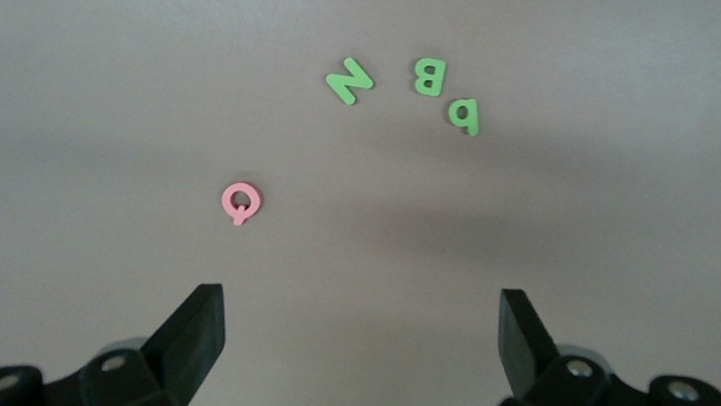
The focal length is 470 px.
Operator: What translation, sideways and vertical only, points the jaws at the green letter at column 429, row 68?
Robot: Right: 4.3 cm / up: 9.7 cm.
Operator: How far in the gripper's pointing direction does the green letter at column 429, row 68 lie beyond the fingertips?
Robot: 25.3 cm.
